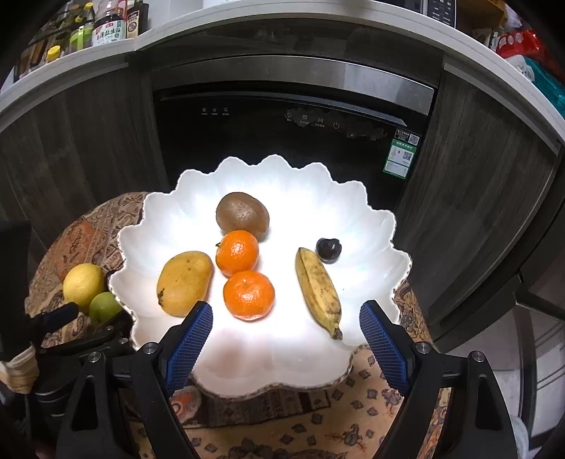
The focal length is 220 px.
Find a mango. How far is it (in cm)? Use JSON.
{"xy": [184, 282], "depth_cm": 17.6}
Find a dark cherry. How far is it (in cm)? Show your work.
Location: (328, 249)
Edges: (328, 238), (328, 263)
Size in the image = 263 - 238 = 25 px
Actual size: about 2.8 cm
Distance from the camera = focal length * actual size / size in the image = 220 * 2.8 / 25 = 24.6 cm
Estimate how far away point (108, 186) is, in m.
0.398
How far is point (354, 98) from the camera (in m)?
0.280
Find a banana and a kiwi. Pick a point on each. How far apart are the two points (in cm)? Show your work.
Banana: at (319, 289), depth: about 19.1 cm
Kiwi: at (242, 215), depth: about 23.0 cm
Gap across the image: about 10.5 cm
Depth gap = 23.0 - 19.1 = 3.9 cm
Total distance = sqrt(gap across the image^2 + depth gap^2) = sqrt(10.5^2 + 3.9^2) = 11.2 cm
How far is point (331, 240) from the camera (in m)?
0.236
